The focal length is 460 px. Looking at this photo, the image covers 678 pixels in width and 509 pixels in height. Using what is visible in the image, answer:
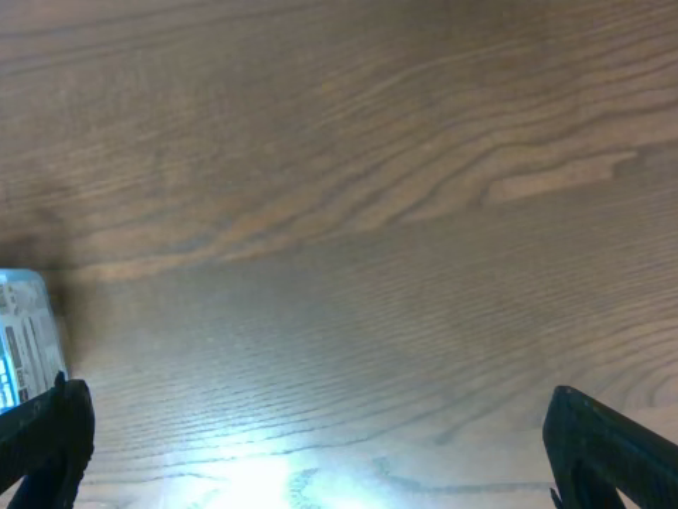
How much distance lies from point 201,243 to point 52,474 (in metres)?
0.306

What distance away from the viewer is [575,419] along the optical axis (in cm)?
8.7

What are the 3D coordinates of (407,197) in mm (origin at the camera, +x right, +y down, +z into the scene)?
(54, -46, 370)

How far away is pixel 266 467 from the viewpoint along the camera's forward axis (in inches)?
14.68

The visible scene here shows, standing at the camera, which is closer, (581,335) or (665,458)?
(665,458)

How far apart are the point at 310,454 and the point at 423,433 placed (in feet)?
0.304

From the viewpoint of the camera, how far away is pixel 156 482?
377 mm

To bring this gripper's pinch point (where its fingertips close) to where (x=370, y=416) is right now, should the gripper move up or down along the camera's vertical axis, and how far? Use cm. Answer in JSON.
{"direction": "down", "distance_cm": 9.5}

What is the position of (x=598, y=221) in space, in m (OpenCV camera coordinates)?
(0.201, -0.026, 0.363)

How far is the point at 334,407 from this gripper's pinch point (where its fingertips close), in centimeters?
29.0

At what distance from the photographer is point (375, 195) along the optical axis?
1.216 ft

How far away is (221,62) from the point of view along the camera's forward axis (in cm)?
37.8

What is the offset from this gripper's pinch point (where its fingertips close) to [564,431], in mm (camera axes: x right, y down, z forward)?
(49, 0, -4)

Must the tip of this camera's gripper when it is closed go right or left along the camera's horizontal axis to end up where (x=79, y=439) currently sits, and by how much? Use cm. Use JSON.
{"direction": "left", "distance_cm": 4.7}

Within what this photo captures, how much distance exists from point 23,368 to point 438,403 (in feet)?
1.046

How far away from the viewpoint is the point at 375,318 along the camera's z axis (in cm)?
37.0

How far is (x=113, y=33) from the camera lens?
382mm

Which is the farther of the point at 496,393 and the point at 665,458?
the point at 496,393

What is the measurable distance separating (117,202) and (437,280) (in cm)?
27.4

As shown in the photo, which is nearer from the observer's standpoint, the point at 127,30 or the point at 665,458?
the point at 665,458

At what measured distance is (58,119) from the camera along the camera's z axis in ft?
1.257

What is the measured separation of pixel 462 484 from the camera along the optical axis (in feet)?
1.202

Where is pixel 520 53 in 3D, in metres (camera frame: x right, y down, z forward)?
(0.143, -0.159, 0.367)

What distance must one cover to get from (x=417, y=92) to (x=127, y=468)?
394 mm

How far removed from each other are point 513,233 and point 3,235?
430 millimetres
